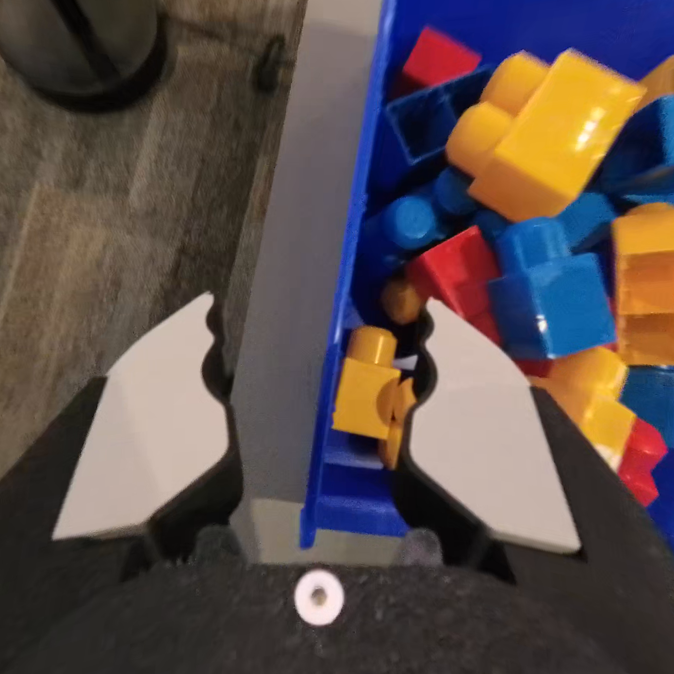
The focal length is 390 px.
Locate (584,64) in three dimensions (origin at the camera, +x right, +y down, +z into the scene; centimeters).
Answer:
(10.7, -11.8, 17.2)

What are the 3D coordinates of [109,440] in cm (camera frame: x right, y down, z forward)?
(-4.3, 2.0, 7.3)

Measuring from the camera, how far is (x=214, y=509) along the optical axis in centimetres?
7.1

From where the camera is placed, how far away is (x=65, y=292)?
35.78 inches

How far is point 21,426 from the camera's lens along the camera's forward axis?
883 millimetres

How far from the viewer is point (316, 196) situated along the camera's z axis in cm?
24.5

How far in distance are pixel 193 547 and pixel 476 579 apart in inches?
1.85

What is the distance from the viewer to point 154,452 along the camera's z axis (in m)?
0.071

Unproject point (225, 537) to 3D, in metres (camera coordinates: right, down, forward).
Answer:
(-0.017, 0.030, 0.059)

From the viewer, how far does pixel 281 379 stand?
0.778ft

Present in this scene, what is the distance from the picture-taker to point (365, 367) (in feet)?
0.690

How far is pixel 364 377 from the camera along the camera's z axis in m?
0.210

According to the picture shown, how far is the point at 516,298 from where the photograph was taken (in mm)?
169

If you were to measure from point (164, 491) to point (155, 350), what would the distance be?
4.2 cm

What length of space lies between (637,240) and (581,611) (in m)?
0.174
